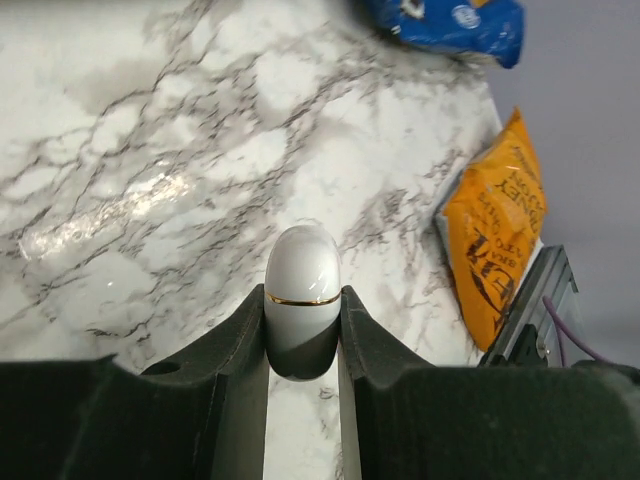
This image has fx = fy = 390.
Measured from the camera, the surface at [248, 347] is 8.9 cm away.
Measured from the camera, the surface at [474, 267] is 38.5 cm away.
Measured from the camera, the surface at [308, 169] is 29.4 cm away.
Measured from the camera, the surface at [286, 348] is 10.9 cm away.
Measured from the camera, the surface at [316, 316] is 10.6 cm away.
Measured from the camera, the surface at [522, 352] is 49.3 cm away.
